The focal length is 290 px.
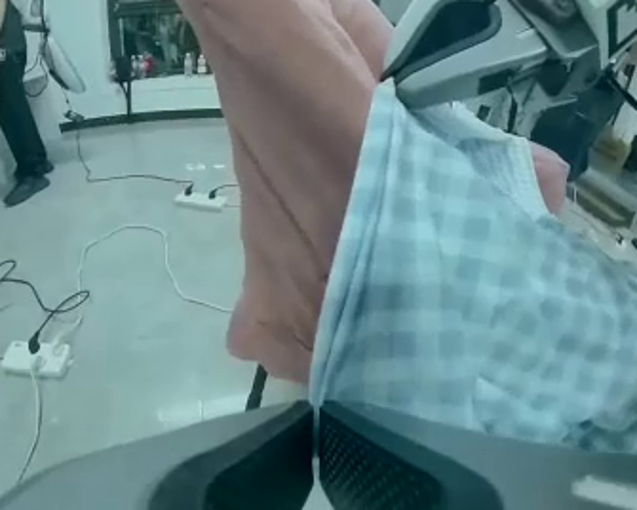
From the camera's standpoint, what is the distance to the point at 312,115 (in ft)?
0.55

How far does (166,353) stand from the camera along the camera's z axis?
0.69 metres

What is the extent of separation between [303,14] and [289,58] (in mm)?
30

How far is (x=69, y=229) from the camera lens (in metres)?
1.01

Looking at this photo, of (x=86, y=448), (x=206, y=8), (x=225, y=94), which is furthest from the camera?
(x=86, y=448)

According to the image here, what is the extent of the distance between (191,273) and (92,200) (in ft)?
2.68

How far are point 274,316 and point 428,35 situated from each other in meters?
0.31

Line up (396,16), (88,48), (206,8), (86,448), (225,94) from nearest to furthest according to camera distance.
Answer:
(206,8) → (225,94) → (86,448) → (88,48) → (396,16)

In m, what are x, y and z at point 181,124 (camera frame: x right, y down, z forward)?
(-1.226, -1.182, 2.309)

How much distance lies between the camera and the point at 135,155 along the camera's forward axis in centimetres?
168.3

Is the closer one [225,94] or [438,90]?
[438,90]

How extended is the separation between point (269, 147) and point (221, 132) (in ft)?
7.72

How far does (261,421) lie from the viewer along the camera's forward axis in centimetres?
8.9

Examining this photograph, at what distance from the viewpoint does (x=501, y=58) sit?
5.23 inches

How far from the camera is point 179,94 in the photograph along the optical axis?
2336 millimetres

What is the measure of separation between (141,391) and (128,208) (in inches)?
36.79

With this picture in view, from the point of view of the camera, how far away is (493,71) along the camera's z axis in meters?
0.14

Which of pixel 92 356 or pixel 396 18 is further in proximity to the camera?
pixel 396 18

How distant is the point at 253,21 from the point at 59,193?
1.75 metres

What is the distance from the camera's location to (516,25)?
0.13 meters

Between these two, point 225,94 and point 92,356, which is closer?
point 225,94

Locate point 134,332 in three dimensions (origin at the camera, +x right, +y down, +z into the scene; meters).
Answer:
(-0.526, 0.220, 0.717)

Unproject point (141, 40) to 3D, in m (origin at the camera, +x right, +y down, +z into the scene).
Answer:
(-1.588, -1.959, 1.995)
